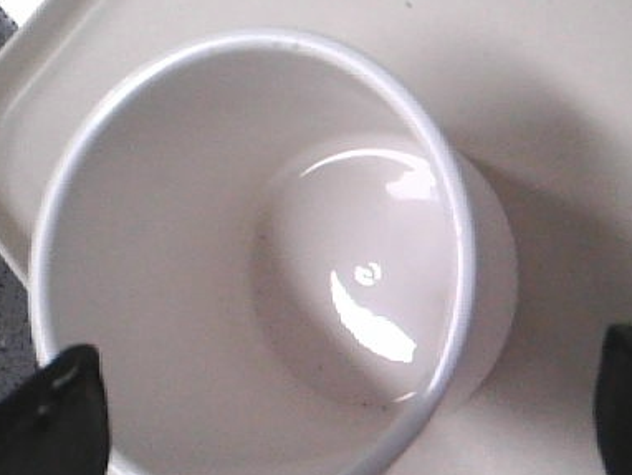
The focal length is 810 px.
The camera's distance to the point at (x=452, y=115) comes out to 9.3 inches.
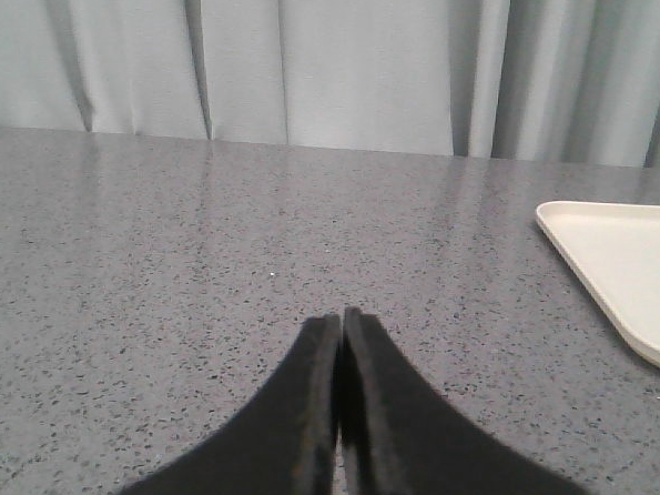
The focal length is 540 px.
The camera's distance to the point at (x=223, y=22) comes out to 21.9 inches.
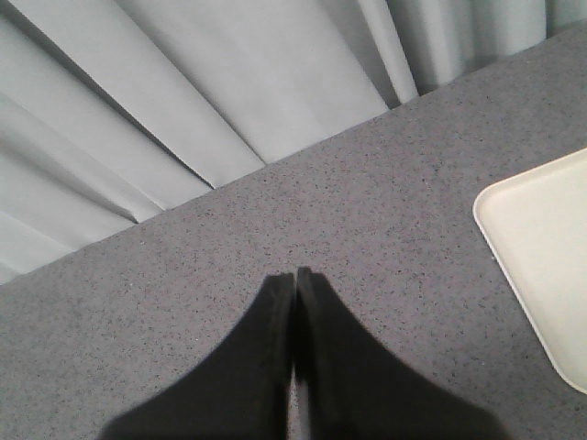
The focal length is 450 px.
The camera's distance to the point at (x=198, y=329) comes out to 21.6 inches.
